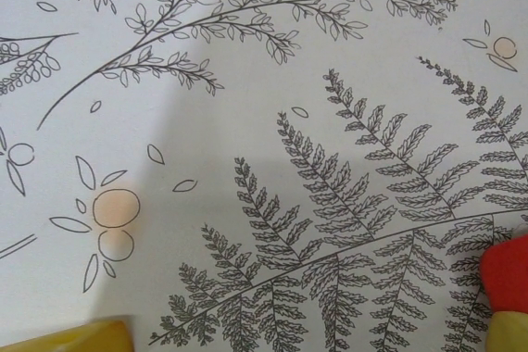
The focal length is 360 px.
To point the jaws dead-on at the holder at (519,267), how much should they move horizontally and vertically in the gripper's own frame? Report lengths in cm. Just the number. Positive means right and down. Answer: (+5.6, -1.5)
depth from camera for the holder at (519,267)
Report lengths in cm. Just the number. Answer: 9.5
